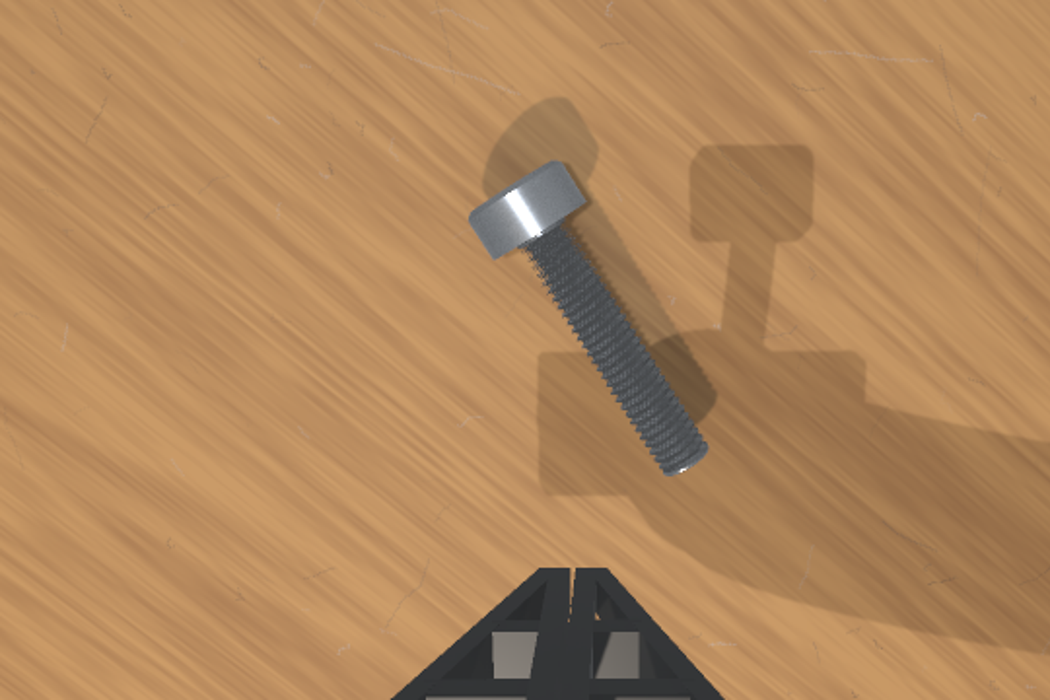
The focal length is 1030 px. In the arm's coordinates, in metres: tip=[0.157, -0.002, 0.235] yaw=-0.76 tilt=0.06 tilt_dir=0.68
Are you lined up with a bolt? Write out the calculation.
Bolt: pixel (590, 308)
Spot straight below the gripper: (594, 354)
Offset right in the picture: about 0.000 m
Offset up in the picture: about 0.016 m
Picture right, in the arm's axes = (cos(yaw), sin(yaw)) = (cos(-0.76), sin(-0.76)) = (0.725, -0.689)
Picture up, in the arm's axes = (-sin(yaw), cos(yaw)) = (0.689, 0.725)
Move = offset right * picture right + offset up * picture up = 0.000 * (0.725, -0.689) + 0.016 * (0.689, 0.725) = (0.011, 0.012) m
Goal = tip + move = (0.157, -0.002) + (0.011, 0.012) = (0.168, 0.010) m
Distance to move = sqrt(0.011^2 + 0.012^2) = 0.016 m
Lined up (within 0.02 m)? 0.016 < 0.02, so yes
